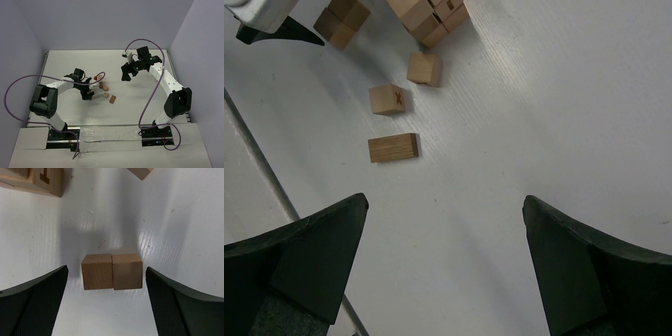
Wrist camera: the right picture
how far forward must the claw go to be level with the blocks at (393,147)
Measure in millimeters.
151
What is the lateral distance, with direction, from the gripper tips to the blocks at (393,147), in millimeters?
70 left
